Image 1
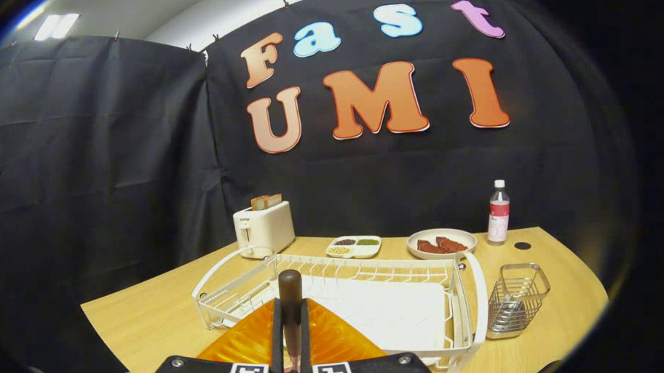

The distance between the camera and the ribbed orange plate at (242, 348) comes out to 3 inches.
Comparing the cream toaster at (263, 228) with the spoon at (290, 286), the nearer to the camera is the spoon.
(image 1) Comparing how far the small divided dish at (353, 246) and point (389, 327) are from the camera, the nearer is point (389, 327).
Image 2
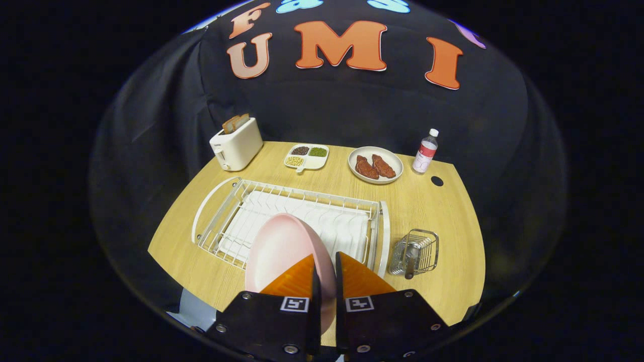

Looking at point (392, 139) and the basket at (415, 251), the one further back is point (392, 139).
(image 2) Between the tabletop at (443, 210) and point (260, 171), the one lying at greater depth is point (260, 171).
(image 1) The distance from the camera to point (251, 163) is 40 inches.
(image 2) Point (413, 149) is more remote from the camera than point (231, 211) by 8 inches.
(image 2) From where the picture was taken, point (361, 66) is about 16 inches away.
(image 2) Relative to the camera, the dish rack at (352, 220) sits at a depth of 15 inches.
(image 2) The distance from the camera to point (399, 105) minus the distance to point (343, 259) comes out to 15 inches.
